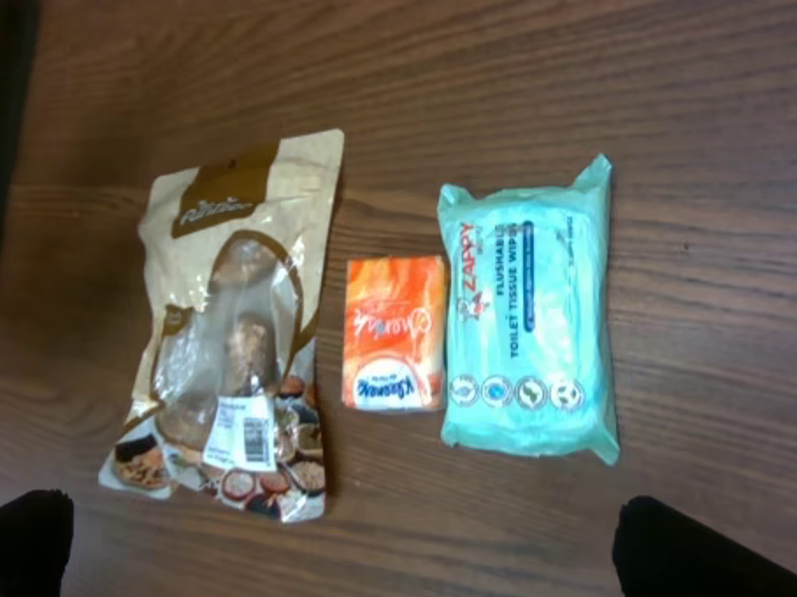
What is the projected distance from the fingertips to the beige PanTree pouch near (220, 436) along the approach direction?
7.5 inches
How far to go forward till I'm level with the packet near (532, 409)?
5.5 inches
how far sideways is the beige PanTree pouch from the tool tip
2.8 inches to the left
Must the end effector translate rightward to align with the packet near (532, 409)?
Yep
